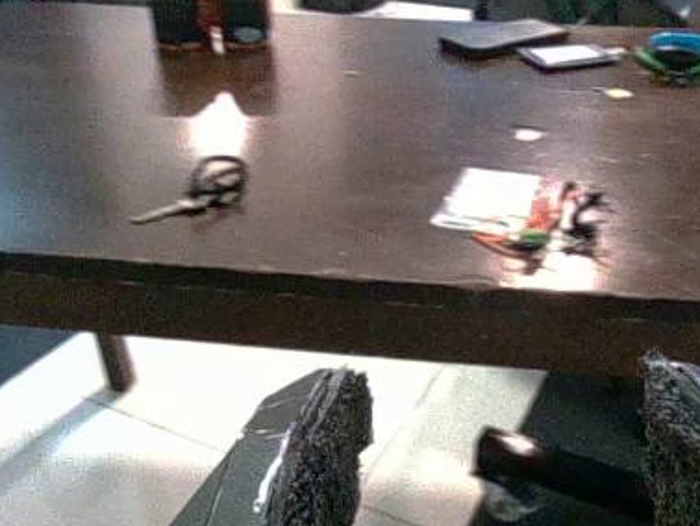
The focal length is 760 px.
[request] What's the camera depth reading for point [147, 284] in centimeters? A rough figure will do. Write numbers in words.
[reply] Forty-eight centimetres
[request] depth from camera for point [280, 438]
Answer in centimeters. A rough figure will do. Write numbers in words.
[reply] Nine centimetres
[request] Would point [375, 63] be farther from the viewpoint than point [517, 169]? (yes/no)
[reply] Yes
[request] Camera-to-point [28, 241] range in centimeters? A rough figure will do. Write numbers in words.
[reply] Fifty centimetres
